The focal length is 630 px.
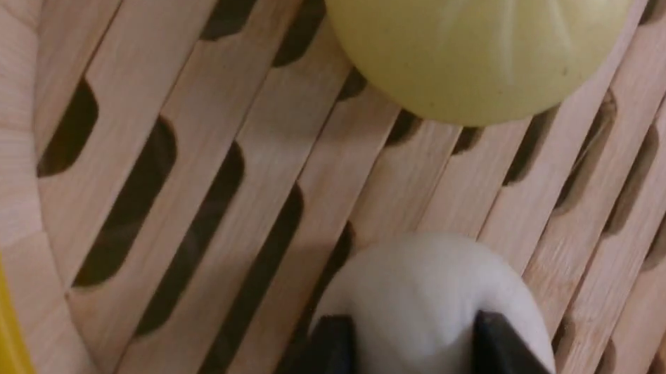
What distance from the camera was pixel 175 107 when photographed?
0.13 metres

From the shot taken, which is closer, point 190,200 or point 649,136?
point 190,200

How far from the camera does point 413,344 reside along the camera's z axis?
0.352 ft

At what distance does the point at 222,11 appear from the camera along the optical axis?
0.14 meters

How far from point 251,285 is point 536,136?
77mm

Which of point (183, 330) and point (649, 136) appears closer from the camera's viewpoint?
point (183, 330)

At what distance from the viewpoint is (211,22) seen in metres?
0.14

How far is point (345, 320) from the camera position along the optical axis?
0.364ft

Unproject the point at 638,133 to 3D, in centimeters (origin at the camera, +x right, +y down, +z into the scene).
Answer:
(7.8, -1.4, 15.7)

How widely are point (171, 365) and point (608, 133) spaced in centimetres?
11.6

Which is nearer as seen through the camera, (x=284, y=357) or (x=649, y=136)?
(x=284, y=357)

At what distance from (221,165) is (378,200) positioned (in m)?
0.04

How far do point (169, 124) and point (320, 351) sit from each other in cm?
6.0

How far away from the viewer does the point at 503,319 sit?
11.1cm

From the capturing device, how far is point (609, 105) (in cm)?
15.8

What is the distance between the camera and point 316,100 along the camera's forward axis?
5.45 inches

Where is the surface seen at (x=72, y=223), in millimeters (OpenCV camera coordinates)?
(-50, 7, 128)

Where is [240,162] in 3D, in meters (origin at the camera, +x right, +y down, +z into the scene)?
(-0.020, -0.005, 0.137)

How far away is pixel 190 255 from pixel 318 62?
0.05 m

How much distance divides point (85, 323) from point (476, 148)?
0.09 m

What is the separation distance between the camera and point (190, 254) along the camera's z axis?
13.7 centimetres
